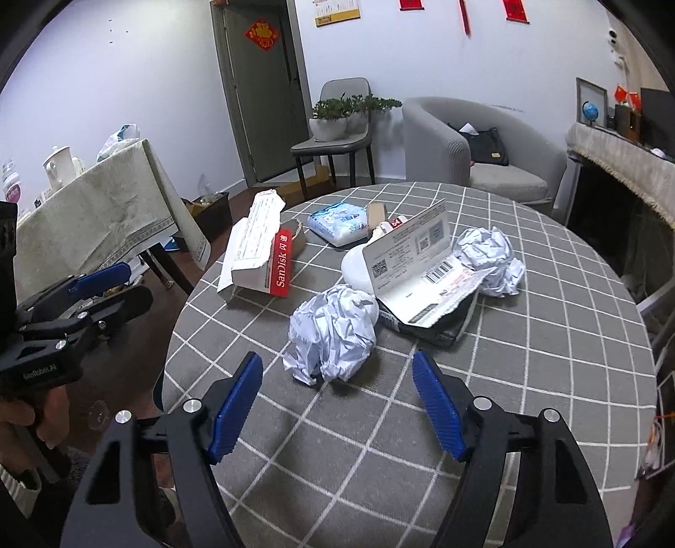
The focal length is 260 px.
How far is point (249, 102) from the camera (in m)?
1.90
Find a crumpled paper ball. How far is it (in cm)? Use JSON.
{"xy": [333, 333], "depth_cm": 13.6}
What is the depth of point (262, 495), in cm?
9.9
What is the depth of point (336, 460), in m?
0.11
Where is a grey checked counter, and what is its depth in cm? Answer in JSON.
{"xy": [548, 337], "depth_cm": 14.3}
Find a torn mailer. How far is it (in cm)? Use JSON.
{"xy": [416, 265], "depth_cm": 18.0}
